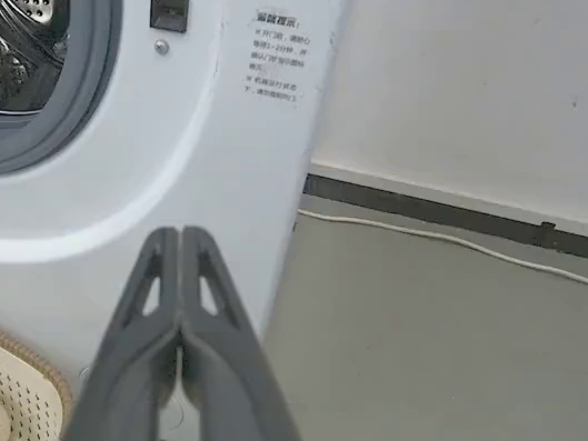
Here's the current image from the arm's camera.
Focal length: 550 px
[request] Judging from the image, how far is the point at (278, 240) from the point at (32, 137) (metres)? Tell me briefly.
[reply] My estimate is 0.194 m.
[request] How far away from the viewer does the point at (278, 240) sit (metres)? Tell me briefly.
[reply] The depth is 0.370 m.
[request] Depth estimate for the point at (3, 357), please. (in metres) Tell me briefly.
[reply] It's about 0.488 m away.
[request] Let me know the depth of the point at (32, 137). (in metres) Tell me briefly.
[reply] I'd say 0.369 m.
